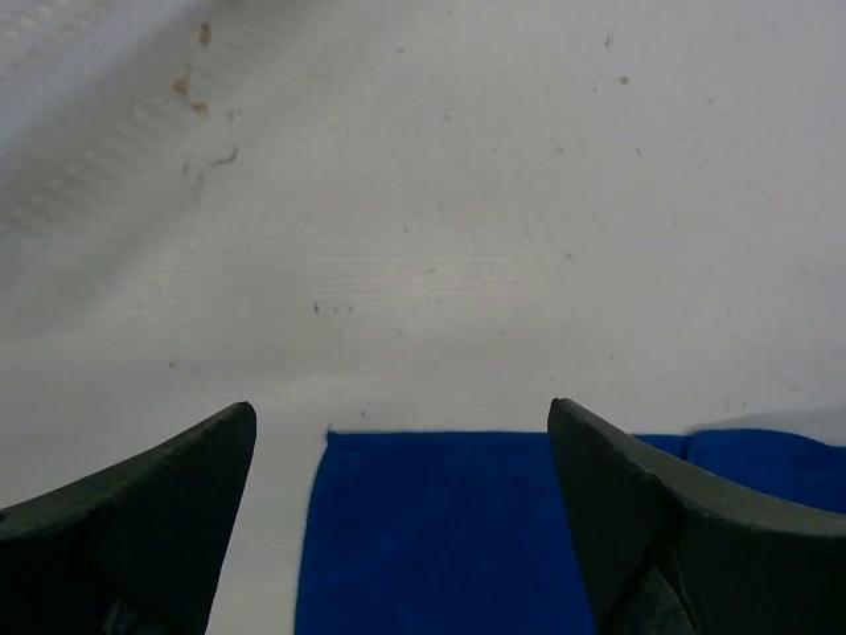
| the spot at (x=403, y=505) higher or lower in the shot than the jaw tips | lower |
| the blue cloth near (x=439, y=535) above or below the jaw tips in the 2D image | below |
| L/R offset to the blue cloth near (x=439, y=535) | right 13 mm |
